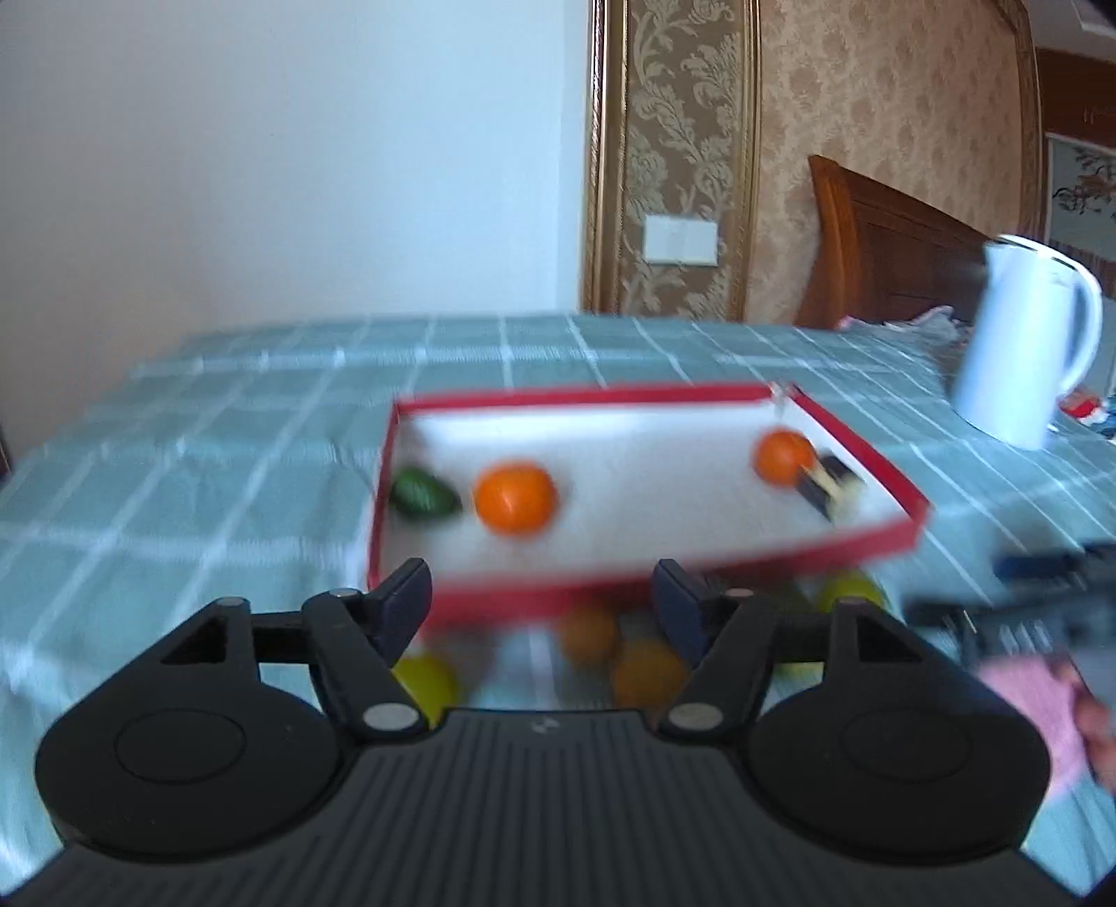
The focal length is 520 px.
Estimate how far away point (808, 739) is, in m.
0.05
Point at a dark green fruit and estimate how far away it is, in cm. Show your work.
Pixel: (420, 495)
Opposite edges: (392, 482), (455, 513)
Span in the image = √((455 - 392)² + (513 - 482)²) = 70 px
True span ≈ 3.8 cm
Distance = focal length × true span / span in the image = 520 × 3.8 / 70 = 28.2 cm
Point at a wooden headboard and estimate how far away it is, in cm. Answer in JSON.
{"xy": [893, 256], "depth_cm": 113.1}
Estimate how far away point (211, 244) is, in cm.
70.7
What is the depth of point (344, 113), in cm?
69.6
